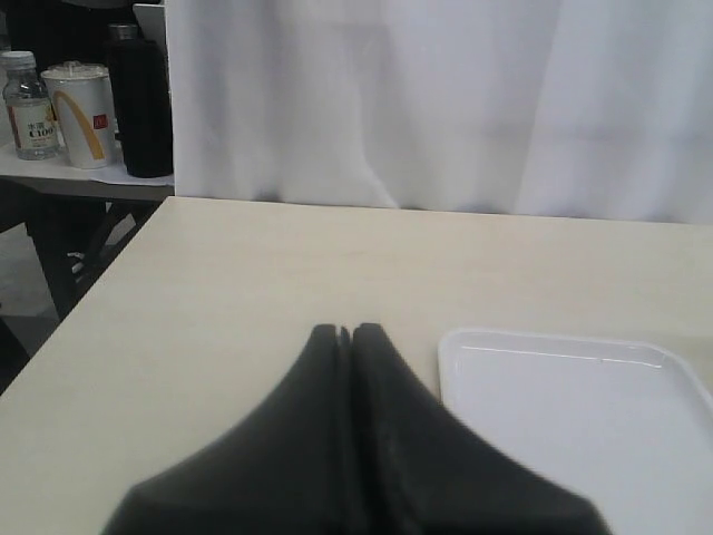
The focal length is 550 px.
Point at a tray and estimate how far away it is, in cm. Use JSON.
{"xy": [579, 414], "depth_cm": 39.2}
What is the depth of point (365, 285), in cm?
53.6
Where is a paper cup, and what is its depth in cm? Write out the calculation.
Position in the image: (84, 112)
Opposite edges: (71, 63), (103, 166)
Apparent span = √((103 - 71)² + (166 - 63)²) = 108 px
True span ≈ 15.0 cm
Depth = focal length · true span / apparent span = 550 · 15.0 / 108 = 76.4 cm
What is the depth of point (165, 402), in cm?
39.3
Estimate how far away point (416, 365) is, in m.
0.435
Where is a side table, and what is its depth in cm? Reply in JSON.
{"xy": [78, 180], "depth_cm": 77.9}
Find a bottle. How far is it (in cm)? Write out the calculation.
Position in the image: (28, 106)
Opposite edges: (16, 50), (41, 160)
Apparent span = √((41 - 16)² + (160 - 50)²) = 113 px
True span ≈ 16.0 cm
Depth = focal length · true span / apparent span = 550 · 16.0 / 113 = 77.9 cm
